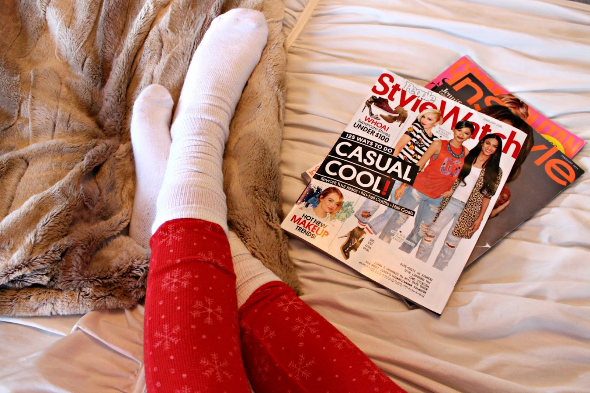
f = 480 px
How far is the white sock at pixel 209,118 from where the picture was taken? 66 cm.
What's the distance from my viewpoint to the magazine cover at pixel 407,190? 64 cm.
Is the spot at pixel 336,3 located more distant from the camera compared to the spot at pixel 132,330? True or false? True.
how far is the white sock at pixel 209,118 from the magazine cover at pixel 407,190 in real life 29 cm.
distance camera the spot at pixel 578,280 56 cm.
Determine whether the spot at pixel 416,254 is located at a distance greater than 100 cm from the camera. True or false? False.
What is the direct line distance between the spot at pixel 578,280 and the spot at pixel 416,254? 19 cm.
How far off is the spot at pixel 336,3 from the spot at pixel 132,330? 60 cm.
